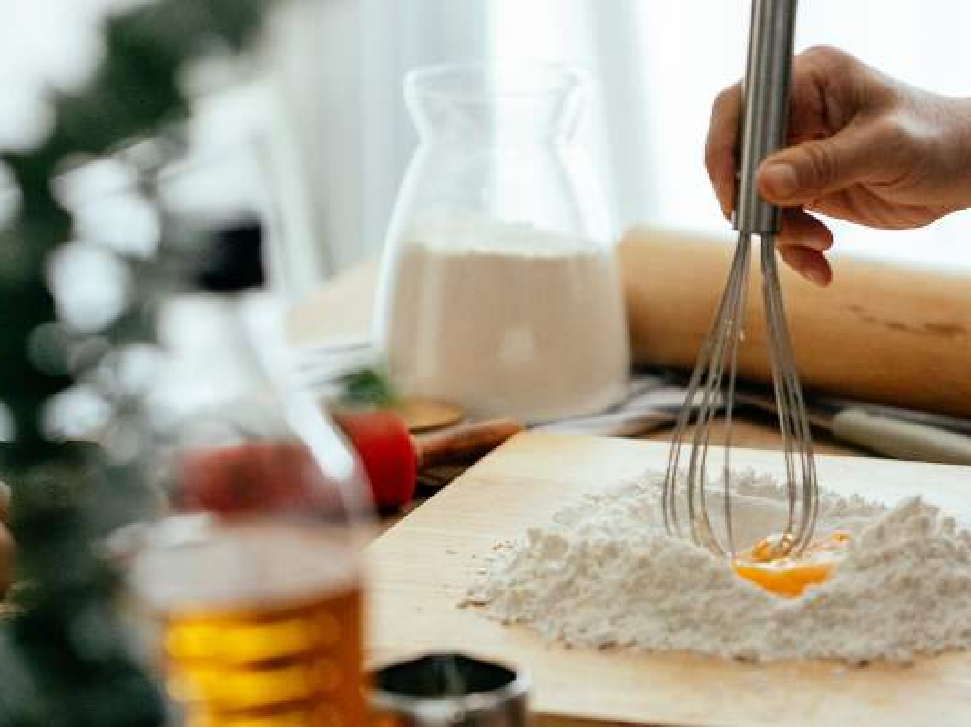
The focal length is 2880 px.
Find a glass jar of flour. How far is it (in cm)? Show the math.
Location: (501, 250)
Edge pixels: (483, 68), (520, 418)
Span in pixels = √((520 − 483)² + (418 − 68)²) = 352 px
Real span ≈ 22.5 cm
Distance = focal length × real span ÷ span in pixels = 2880 × 22.5 ÷ 352 = 184.1 cm
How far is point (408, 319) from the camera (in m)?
1.853
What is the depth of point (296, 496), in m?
1.004
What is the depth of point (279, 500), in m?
1.006
